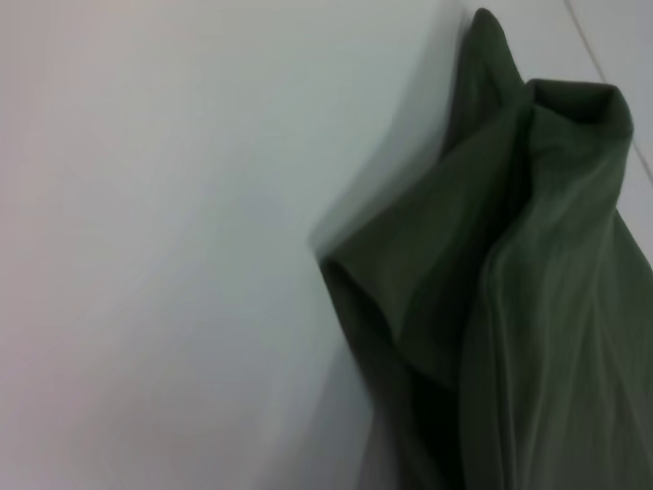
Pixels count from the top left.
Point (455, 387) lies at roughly 19.2 cm from the camera.
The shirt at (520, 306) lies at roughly 19.3 cm from the camera.
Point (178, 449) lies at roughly 13.6 cm from the camera.
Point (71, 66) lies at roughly 12.4 cm from the camera.
